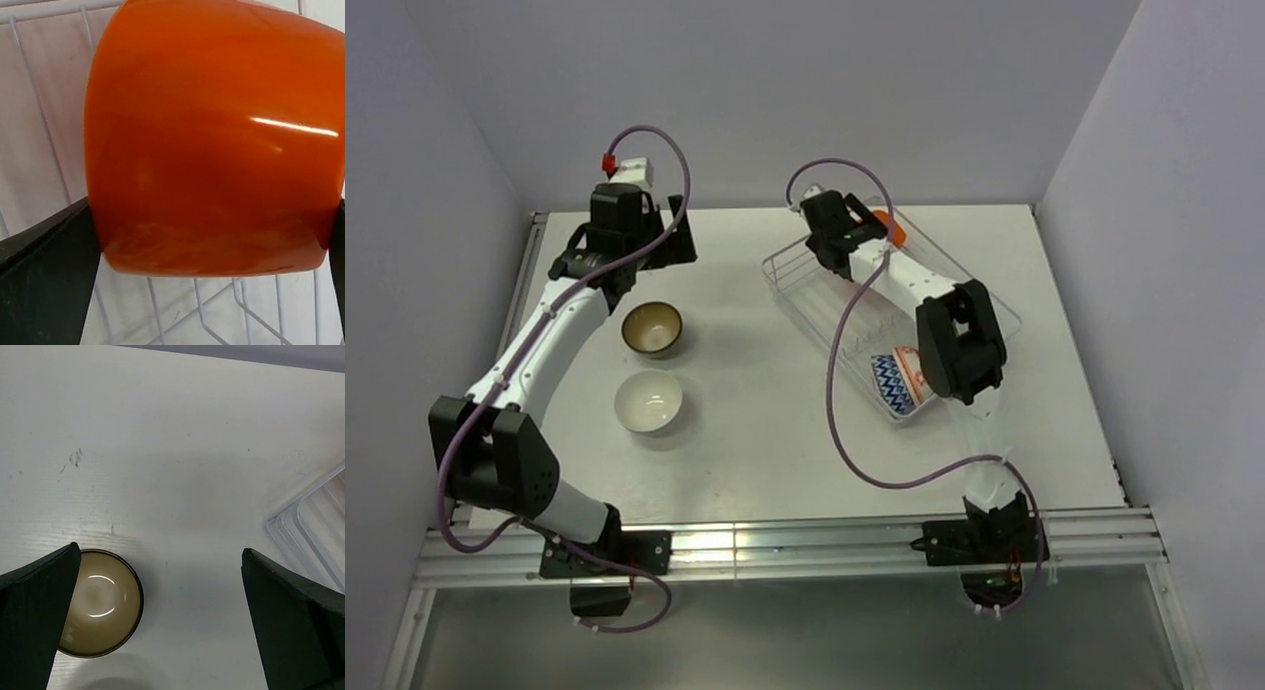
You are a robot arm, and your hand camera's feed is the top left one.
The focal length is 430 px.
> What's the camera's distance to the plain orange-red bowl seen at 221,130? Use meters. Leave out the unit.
0.118
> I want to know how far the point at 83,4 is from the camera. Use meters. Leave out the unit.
0.209
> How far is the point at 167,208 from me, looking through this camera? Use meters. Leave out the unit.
0.127
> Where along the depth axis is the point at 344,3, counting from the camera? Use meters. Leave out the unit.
0.349
